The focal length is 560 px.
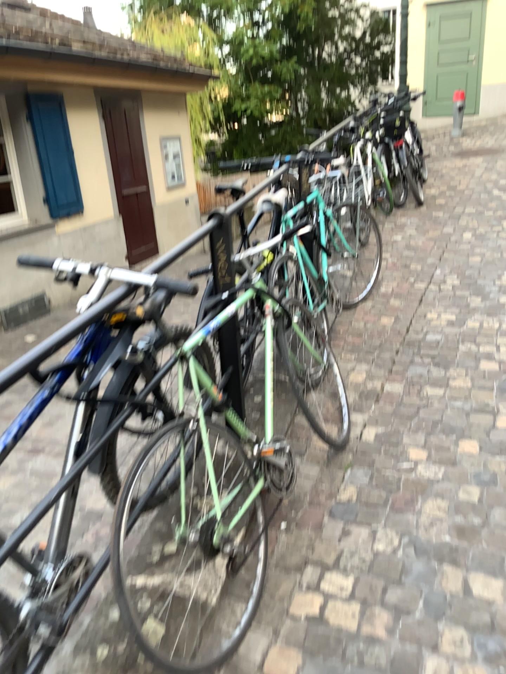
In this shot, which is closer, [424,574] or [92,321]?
[92,321]

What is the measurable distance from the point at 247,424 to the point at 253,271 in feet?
2.08

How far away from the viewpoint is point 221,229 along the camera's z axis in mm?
2074

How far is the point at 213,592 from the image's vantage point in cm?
172

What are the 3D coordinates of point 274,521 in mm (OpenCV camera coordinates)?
(72, 667, 2004)

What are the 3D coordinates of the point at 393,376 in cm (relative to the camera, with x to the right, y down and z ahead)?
(71, 21, 289)

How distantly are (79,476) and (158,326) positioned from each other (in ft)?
1.48

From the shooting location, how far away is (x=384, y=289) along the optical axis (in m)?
4.00

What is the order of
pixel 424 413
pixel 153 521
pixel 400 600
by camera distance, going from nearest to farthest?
pixel 400 600, pixel 153 521, pixel 424 413

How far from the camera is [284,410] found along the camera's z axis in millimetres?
2527

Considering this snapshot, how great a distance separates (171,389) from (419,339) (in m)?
1.86

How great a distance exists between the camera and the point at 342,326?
3465 millimetres

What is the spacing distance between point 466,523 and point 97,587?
1239 mm

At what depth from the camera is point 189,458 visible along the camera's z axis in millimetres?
1970

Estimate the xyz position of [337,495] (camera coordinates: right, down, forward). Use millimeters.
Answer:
(317, 610, 2135)

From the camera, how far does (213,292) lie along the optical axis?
2.08 m

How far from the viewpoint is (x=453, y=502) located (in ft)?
6.63

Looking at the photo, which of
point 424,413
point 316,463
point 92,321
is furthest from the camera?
point 424,413

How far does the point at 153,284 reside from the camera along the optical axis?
145 centimetres

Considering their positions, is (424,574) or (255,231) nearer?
(424,574)

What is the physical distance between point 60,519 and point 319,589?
830 mm

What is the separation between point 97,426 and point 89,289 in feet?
1.25

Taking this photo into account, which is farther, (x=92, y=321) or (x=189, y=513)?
(x=189, y=513)
